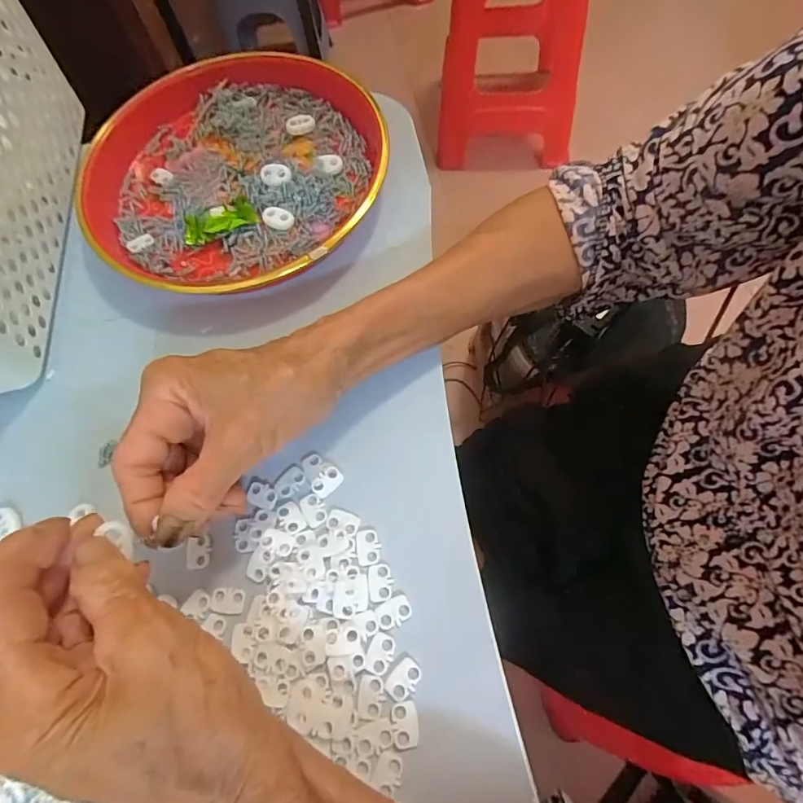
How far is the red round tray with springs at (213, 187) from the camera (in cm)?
34.5
